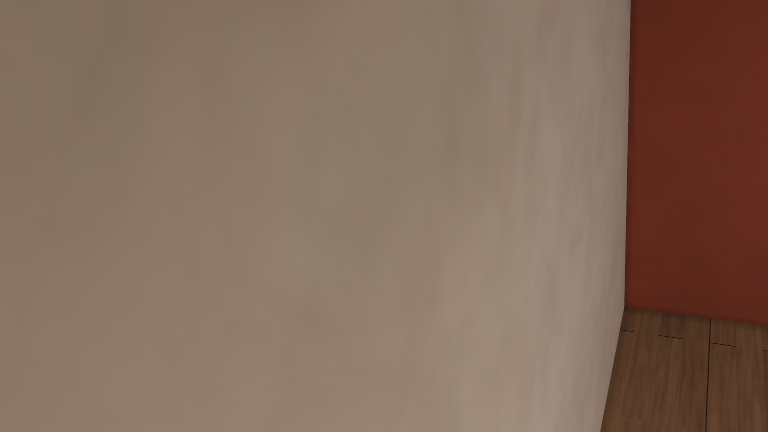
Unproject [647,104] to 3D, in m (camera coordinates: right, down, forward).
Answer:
(1.298, -0.549, 3.220)

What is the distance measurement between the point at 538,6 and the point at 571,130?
55.8cm

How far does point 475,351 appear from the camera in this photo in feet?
3.876

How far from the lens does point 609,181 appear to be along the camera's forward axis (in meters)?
2.799

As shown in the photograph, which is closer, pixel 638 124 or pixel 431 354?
pixel 431 354

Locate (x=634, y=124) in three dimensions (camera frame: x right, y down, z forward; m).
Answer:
(1.266, -0.462, 3.303)

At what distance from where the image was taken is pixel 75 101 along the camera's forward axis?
1.274 ft

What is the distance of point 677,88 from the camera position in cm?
312.0

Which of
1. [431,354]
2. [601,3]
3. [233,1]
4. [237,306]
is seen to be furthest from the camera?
[601,3]

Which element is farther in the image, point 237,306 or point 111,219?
point 237,306

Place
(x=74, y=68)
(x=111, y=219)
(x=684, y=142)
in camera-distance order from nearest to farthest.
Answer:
(x=74, y=68) < (x=111, y=219) < (x=684, y=142)

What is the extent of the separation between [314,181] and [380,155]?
0.484 ft

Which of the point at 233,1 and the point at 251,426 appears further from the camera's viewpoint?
the point at 251,426

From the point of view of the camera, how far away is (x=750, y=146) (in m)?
3.135

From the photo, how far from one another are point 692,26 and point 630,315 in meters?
1.733

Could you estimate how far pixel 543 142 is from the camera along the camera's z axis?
1558 mm

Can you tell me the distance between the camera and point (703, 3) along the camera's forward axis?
113.16 inches

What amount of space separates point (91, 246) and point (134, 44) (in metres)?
0.133

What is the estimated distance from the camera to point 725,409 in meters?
3.242

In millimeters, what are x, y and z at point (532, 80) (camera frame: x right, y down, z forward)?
(320, -292, 1410)

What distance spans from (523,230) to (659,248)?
99.19 inches

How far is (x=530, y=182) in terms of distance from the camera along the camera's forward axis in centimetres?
146.9

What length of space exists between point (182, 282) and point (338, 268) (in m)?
0.236
